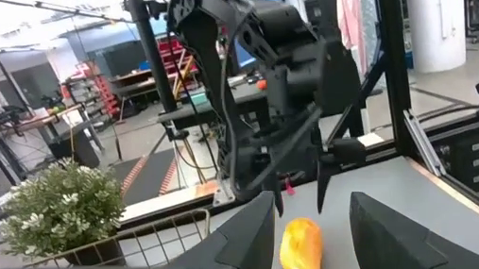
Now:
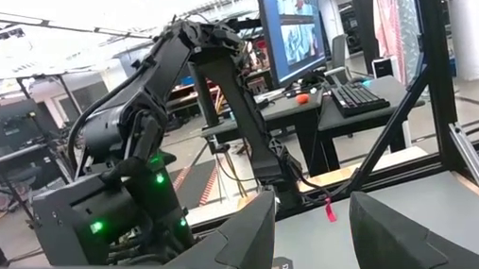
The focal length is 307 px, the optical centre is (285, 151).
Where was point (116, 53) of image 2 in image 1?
[63, 32]
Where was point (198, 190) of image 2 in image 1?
[158, 179]
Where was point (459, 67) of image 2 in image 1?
[416, 59]
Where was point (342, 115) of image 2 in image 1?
hidden
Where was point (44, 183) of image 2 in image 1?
out of view
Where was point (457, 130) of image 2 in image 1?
[411, 117]
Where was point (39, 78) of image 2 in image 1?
out of view
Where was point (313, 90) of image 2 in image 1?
hidden
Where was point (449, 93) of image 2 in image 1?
[404, 82]
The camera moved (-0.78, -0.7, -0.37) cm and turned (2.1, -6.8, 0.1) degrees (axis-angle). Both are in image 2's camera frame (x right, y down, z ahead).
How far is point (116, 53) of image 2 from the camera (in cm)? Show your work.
Same point in image 1: (63, 32)
Lens distortion: small
Corrected for the turn = (63, 32) rotated by (-2.1, 6.8, -0.1) degrees = (116, 53)
Shift in x = 116 - 116 = 0 px, too small to triangulate
Depth by eye ≈ 492.6 cm
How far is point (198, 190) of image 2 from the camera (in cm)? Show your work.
Same point in image 1: (158, 179)
Lens distortion: small
Corrected for the turn = (158, 179) rotated by (-2.1, 6.8, -0.1) degrees = (199, 189)
Shift in x = 199 - 198 = 1 px, too small to triangulate
Depth by eye ≈ 317.9 cm
